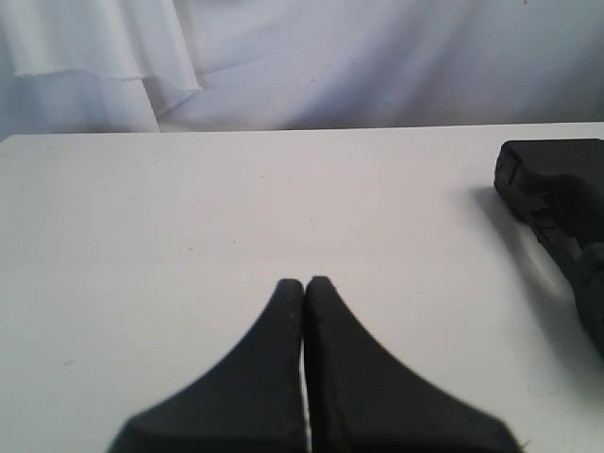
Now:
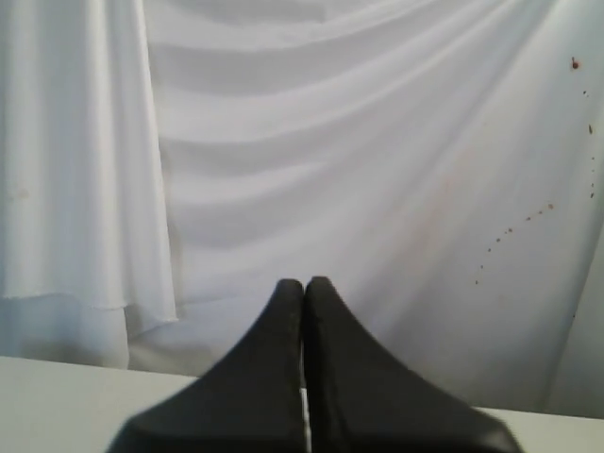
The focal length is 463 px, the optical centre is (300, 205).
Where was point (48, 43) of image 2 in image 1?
out of view
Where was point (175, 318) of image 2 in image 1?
[197, 86]
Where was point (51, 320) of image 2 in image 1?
[73, 101]
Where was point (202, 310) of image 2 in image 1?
[224, 76]
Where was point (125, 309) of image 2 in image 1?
[143, 80]
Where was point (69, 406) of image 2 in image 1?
[105, 161]
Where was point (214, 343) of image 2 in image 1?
[245, 112]
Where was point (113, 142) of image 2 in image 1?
out of view
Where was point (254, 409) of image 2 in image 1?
on the gripper
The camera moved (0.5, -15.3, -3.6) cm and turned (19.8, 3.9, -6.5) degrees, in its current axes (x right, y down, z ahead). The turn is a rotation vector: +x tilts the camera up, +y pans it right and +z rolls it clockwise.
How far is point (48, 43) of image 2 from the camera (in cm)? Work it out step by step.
In image 1: out of view, so can't triangulate
Depth by eye ≈ 73.5 cm
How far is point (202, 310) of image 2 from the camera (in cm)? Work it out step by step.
In image 1: (224, 76)
Lens distortion: small
With the camera's turn undone = (224, 76) rotated by (-19.8, -3.9, 6.5) degrees = (200, 229)
Shift in y = 229 − 310 = -81 px
Pixels from centre = 229 − 205 = 24 px
Depth = (focal length × move down − pixels from centre × move ahead) ÷ shift = (463 × (-15.3) − 24 × (-3.6)) ÷ (-81) = (-7083.9 − (-86.4)) ÷ (-81) = -6997.5 ÷ (-81) = 86.4 cm
